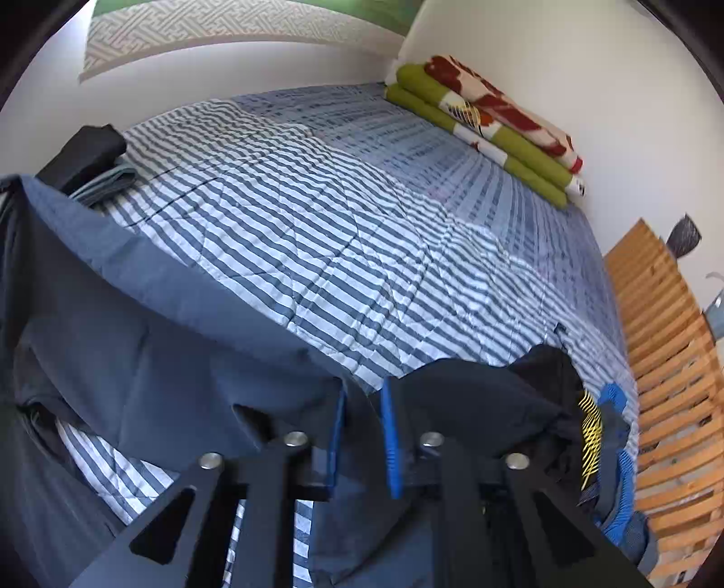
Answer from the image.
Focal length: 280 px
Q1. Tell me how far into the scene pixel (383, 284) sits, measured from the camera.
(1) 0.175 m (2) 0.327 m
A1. (2) 0.327 m

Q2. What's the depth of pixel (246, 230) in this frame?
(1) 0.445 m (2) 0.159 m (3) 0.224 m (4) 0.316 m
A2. (4) 0.316 m

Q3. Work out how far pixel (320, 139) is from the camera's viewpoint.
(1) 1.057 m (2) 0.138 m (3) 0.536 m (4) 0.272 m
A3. (3) 0.536 m

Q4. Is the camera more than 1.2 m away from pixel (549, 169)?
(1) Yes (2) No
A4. (2) No

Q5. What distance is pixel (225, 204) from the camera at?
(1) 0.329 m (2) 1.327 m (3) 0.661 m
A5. (1) 0.329 m

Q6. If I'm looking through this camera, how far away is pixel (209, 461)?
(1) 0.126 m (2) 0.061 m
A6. (2) 0.061 m

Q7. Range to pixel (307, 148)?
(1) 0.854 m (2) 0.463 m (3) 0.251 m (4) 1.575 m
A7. (2) 0.463 m

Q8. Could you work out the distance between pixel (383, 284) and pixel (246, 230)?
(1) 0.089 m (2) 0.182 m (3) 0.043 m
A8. (2) 0.182 m

